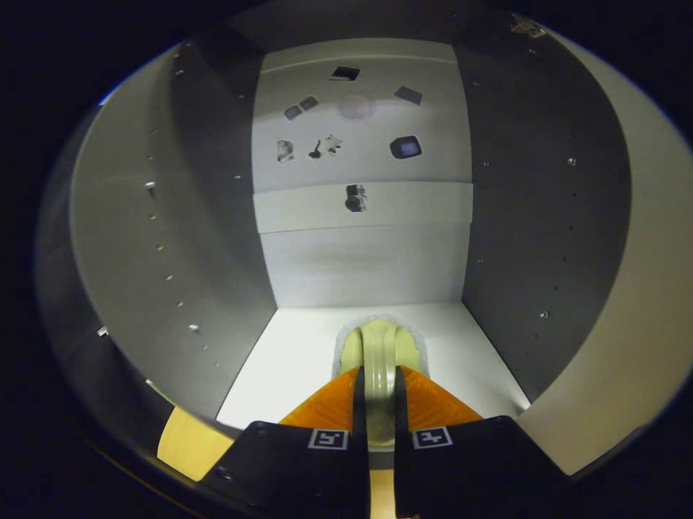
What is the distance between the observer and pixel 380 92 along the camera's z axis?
285 millimetres

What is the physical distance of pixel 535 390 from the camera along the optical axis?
15.5cm

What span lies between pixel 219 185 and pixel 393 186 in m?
0.25

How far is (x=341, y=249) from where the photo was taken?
1.245 ft

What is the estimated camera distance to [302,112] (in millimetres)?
308

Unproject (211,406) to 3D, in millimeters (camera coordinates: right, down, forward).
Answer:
(-160, 179, 179)

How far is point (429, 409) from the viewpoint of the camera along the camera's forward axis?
0.266 feet

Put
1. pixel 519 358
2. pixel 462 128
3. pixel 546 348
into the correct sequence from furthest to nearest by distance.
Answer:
pixel 462 128 > pixel 519 358 > pixel 546 348

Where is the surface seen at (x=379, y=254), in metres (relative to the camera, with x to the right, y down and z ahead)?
(0.052, -0.010, 0.377)

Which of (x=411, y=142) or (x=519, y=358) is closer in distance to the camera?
(x=519, y=358)

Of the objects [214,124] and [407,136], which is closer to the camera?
[214,124]

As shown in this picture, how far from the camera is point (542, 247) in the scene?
17.5 cm

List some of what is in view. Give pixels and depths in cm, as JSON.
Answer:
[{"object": "back wall", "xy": [364, 267], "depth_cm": 38.7}, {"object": "white cabinet floor", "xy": [289, 360], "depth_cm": 28.8}]

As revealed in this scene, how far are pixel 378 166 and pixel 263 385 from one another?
379 mm

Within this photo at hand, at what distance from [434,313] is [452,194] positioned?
0.23 meters

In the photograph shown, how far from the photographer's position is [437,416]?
0.07 meters

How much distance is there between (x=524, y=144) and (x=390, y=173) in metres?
0.20

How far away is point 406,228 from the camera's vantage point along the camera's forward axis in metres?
0.36
